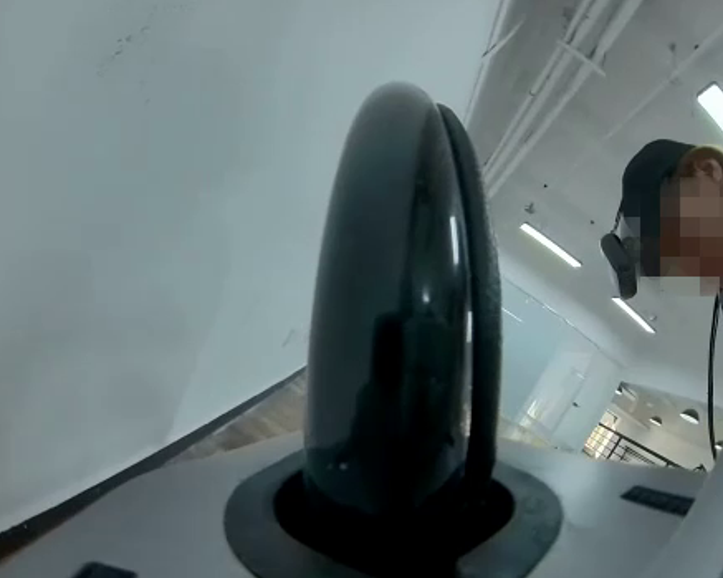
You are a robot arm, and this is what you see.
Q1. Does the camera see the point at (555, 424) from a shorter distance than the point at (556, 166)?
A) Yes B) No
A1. B

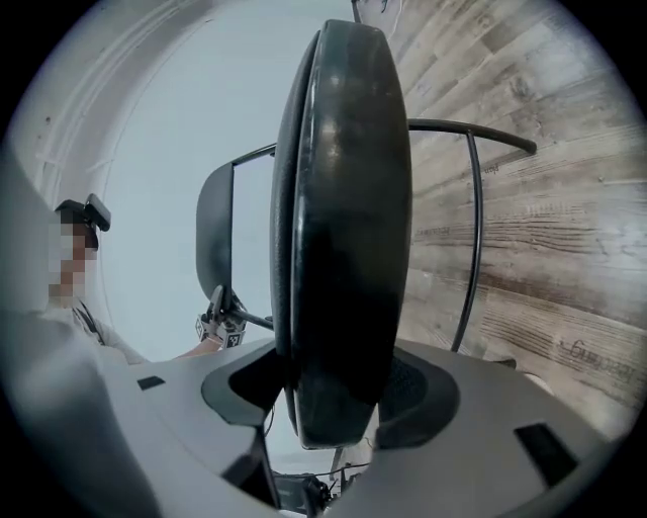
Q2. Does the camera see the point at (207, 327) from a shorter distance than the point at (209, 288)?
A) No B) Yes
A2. B

